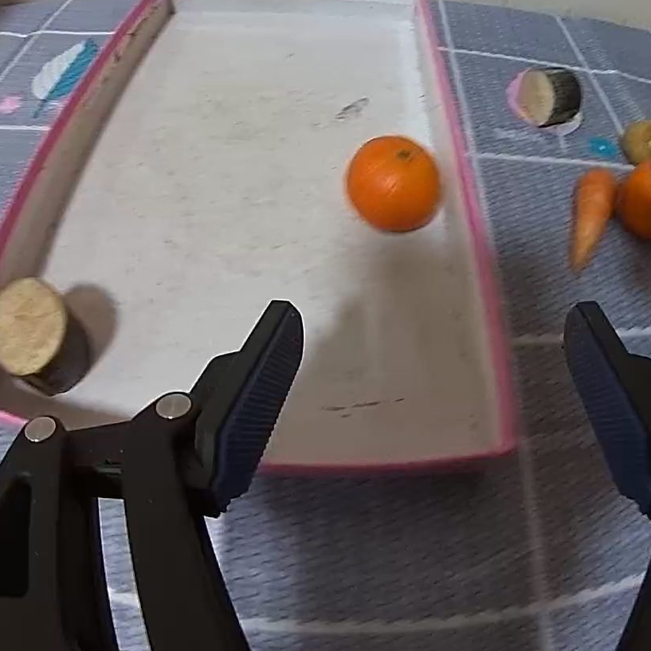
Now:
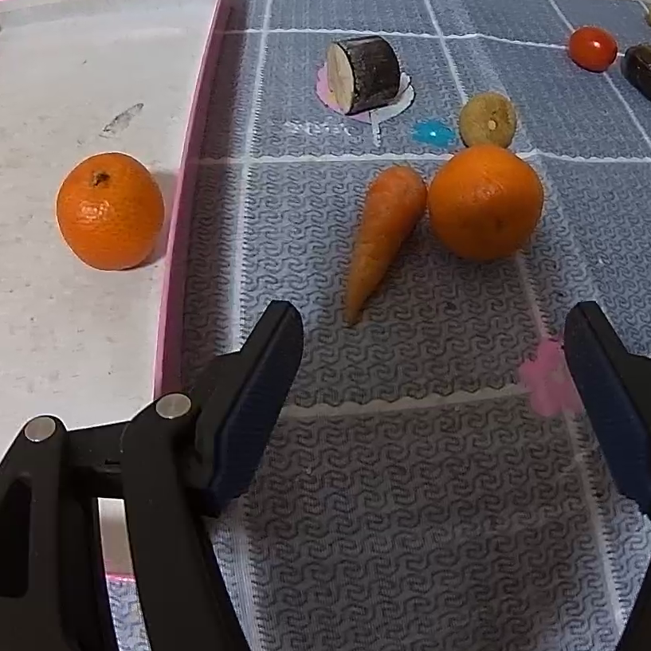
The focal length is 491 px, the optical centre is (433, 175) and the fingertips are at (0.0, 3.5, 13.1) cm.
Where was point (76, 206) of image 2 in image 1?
[383, 176]
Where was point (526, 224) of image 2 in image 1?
out of view
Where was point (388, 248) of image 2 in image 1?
[600, 225]
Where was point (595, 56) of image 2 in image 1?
out of view
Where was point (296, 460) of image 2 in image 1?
[554, 373]
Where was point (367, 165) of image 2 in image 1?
[566, 166]
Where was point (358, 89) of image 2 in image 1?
[556, 108]
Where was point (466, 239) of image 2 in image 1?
[648, 225]
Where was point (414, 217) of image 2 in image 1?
[614, 206]
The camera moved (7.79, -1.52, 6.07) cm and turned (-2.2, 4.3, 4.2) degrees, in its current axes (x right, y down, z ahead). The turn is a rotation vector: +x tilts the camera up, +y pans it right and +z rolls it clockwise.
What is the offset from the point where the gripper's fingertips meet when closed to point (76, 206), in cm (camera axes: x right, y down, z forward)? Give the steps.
Match in image 1: (383, 176)
Lens distortion: too large to triangulate
Depth ~ 12.3 cm
Right of the camera ~ -11.1 cm
Down from the camera ~ 1.0 cm
From the fingertips = (right, down, depth) - fingertips = (-11.1, 1.0, 12.3) - (0.0, 3.5, 13.1) = (-11.1, -2.5, -0.8) cm
Would closing now pinch that exact spot? no
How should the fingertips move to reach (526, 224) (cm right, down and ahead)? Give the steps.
Match in image 1: out of view, so can't triangulate
Depth ~ 16.5 cm
Right of the camera = (x - centre x) * depth / focal length = (526 - 433) * 16.5 / 491 = 3.1 cm
Down from the camera = (y - centre y) * depth / focal length = (224 - 175) * 16.5 / 491 = 1.6 cm
From the fingertips = (right, down, depth) - fingertips = (3.1, 1.6, 16.5) - (0.0, 3.5, 13.1) = (3.1, -1.9, 3.4) cm
Would closing now pinch that exact spot? no
